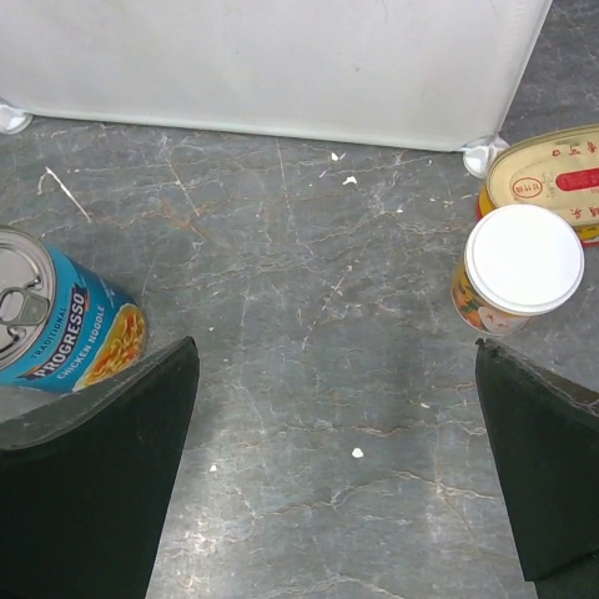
Turned a quarter turn counterclockwise, would the small white-topped can at column 522, row 265 sit above the tall can at column 45, row 323 in the picture?

Yes

Would the small white-topped can at column 522, row 265 have to move rightward in the image to sit directly above or below the tall can at column 45, row 323?

No

